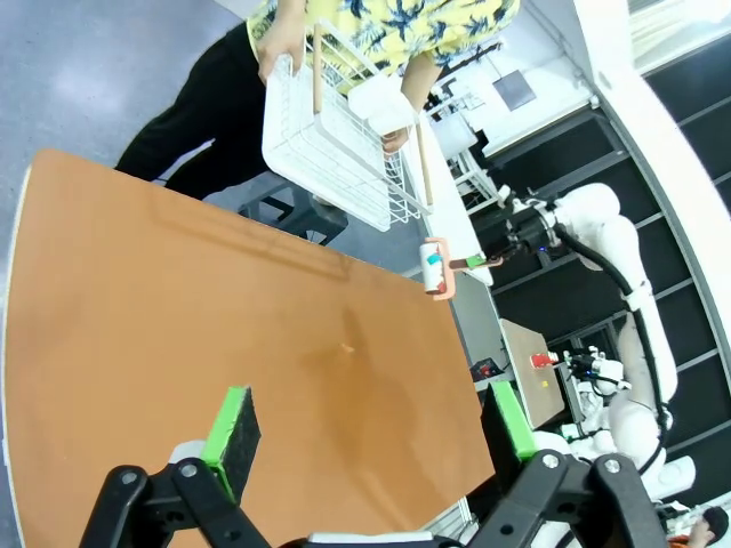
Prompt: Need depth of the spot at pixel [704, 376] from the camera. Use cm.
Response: Looks like 268.1 cm.

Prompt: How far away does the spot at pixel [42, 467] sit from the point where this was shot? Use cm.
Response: That's 27.2 cm.

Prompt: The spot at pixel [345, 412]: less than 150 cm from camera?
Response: Yep.

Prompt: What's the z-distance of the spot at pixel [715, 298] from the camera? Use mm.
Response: About 2631 mm.

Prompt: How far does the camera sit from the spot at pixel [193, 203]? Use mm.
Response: Approximately 598 mm.

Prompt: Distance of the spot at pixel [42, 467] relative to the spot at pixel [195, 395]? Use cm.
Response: Roughly 21.7 cm in a straight line.

